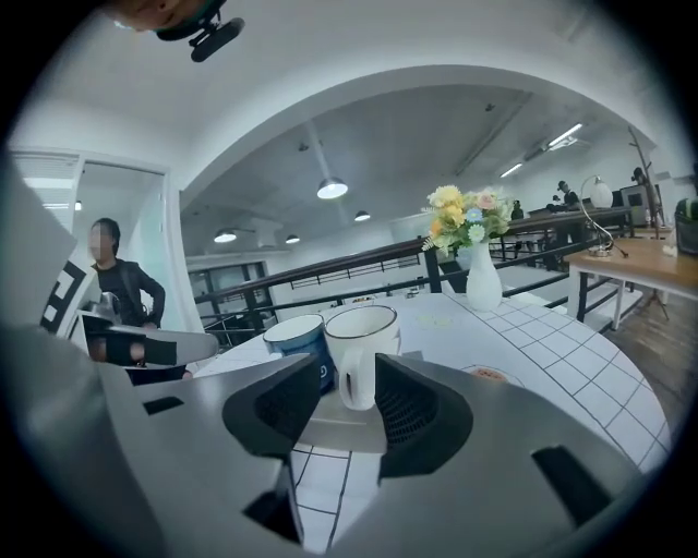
Query: Which one is less deep in the scene, pixel (276,180) or pixel (458,330)?
Result: pixel (458,330)
Query: Give the depth of pixel (394,239) relative to the camera.
Result: 17.9 ft
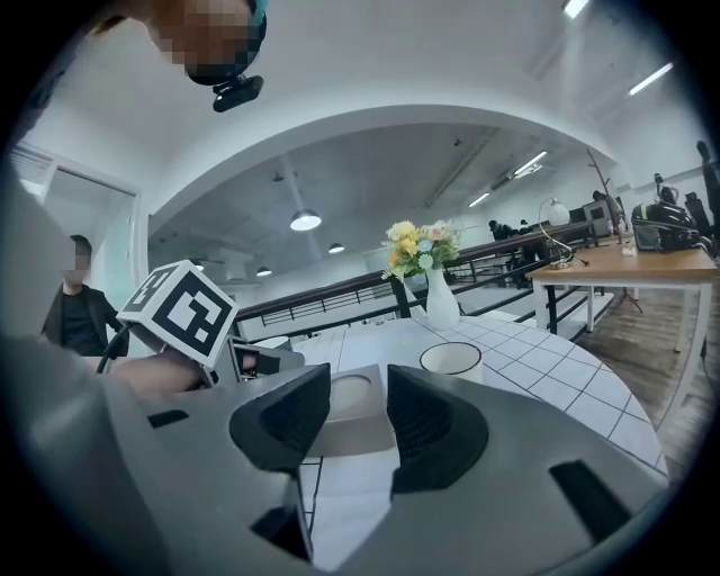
Query: Which one is less deep in the scene, pixel (376,331) or pixel (432,291)?
Result: pixel (432,291)
Query: Give the depth of pixel (386,145) relative to the camera.
Result: 8.7 ft
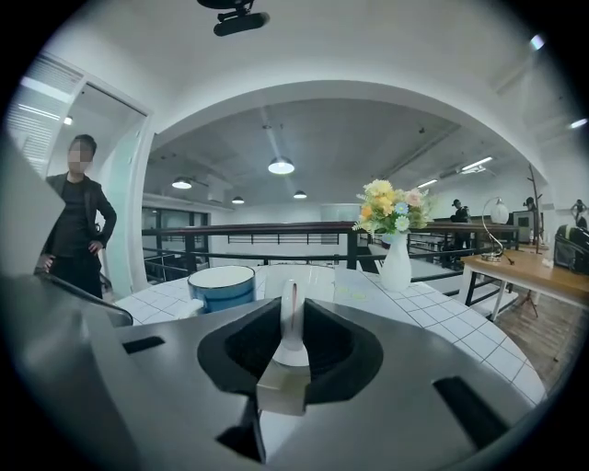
Query: Which one is less deep in the scene, pixel (353,155) or pixel (247,248)?
Result: pixel (353,155)
Query: Give the depth of pixel (340,177) relative to the camera.
Result: 16.4 ft
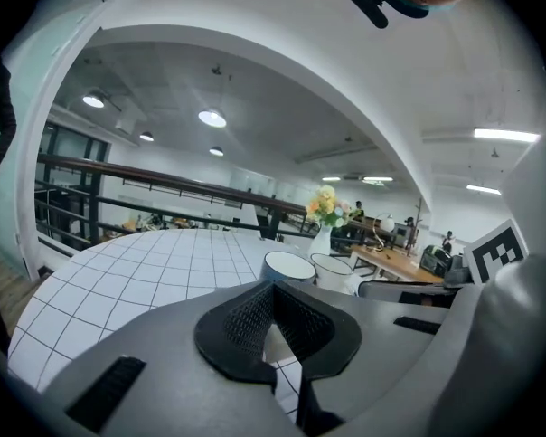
Query: Which one is less deep in the scene, pixel (356,213) or pixel (382,180)?
Result: pixel (356,213)
Query: Give the depth of pixel (371,166) relative to the camera.
Result: 14.0 ft
